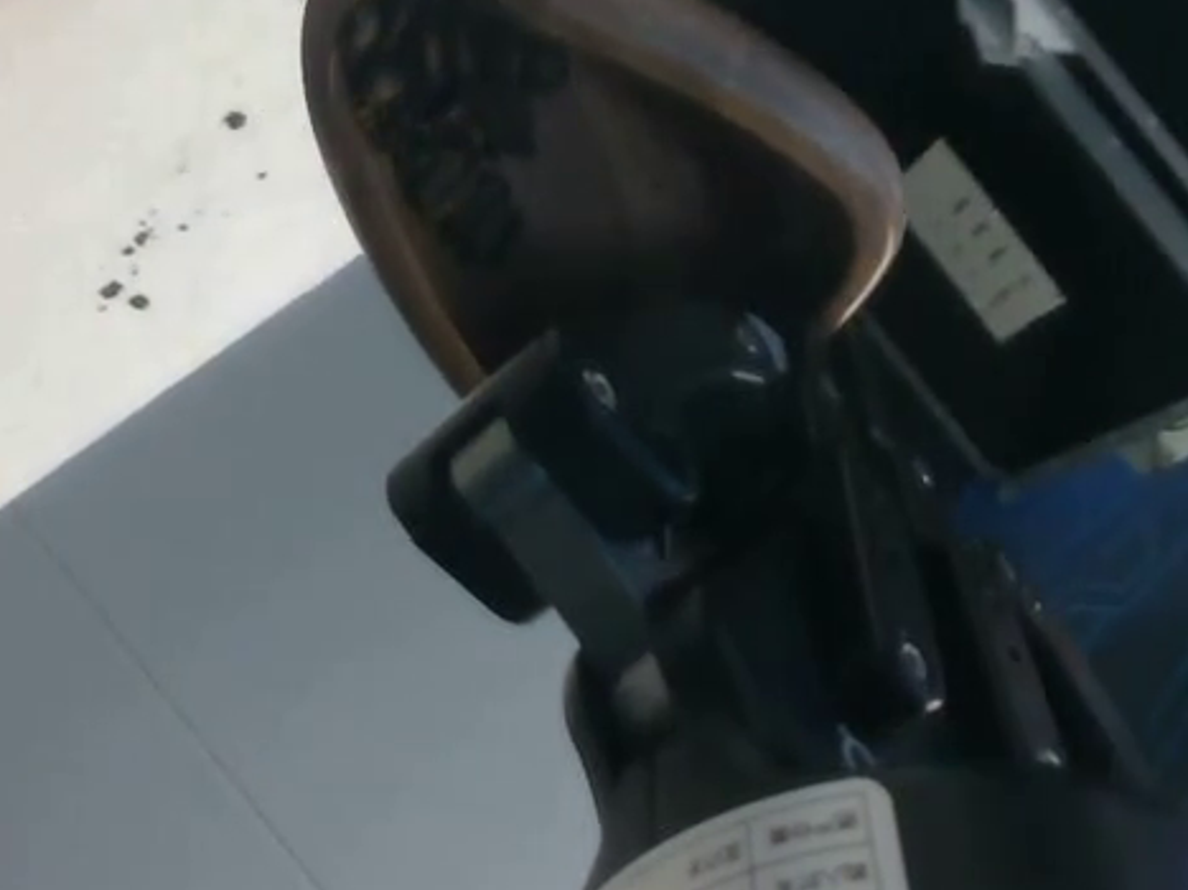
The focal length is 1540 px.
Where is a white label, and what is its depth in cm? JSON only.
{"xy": [955, 219], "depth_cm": 240.7}
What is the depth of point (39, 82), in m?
0.438
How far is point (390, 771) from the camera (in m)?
1.375
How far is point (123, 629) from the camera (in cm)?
133.3
